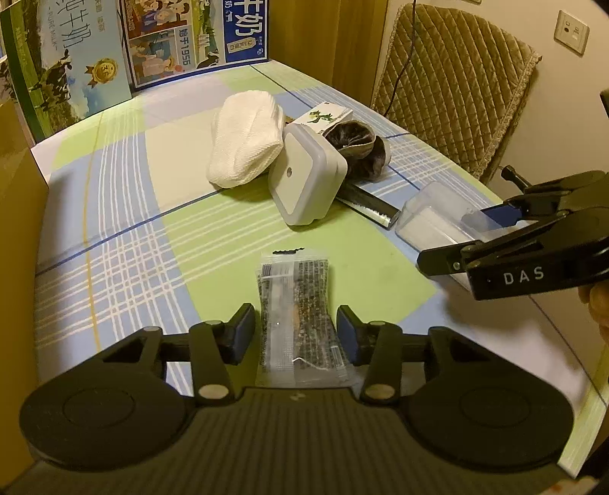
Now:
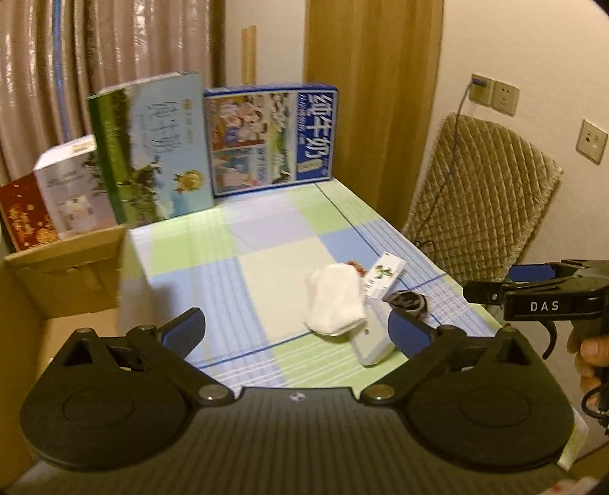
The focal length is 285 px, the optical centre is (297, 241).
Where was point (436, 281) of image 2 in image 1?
[397, 138]
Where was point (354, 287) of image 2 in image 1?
[267, 110]
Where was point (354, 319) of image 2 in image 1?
[264, 148]
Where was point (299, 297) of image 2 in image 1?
[208, 157]
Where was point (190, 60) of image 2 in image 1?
out of view
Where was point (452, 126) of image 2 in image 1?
[410, 14]
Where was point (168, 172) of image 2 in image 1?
[79, 65]
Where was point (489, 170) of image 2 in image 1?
[456, 56]
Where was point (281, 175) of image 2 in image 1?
[208, 57]
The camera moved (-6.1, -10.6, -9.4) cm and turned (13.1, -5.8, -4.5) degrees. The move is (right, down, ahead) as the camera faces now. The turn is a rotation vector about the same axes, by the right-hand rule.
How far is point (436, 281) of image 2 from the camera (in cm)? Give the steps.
Same point in image 1: (397, 138)
Lens distortion: too large to triangulate
Depth ≈ 42.0 cm
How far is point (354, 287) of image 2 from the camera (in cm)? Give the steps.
Same point in image 1: (267, 110)
Lens distortion: too large to triangulate
Depth ≈ 32.0 cm
